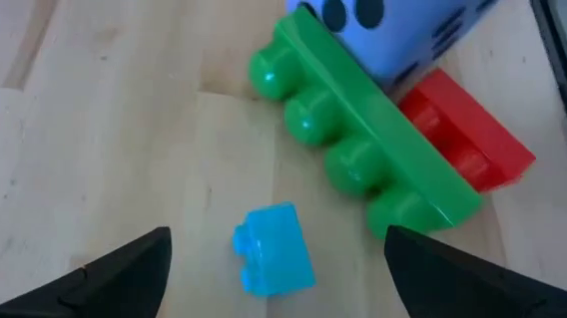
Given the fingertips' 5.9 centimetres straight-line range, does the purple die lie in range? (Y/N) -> N.
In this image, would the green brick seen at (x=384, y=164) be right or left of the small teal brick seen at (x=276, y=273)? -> Right.
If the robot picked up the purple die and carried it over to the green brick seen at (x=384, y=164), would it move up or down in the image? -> Down.
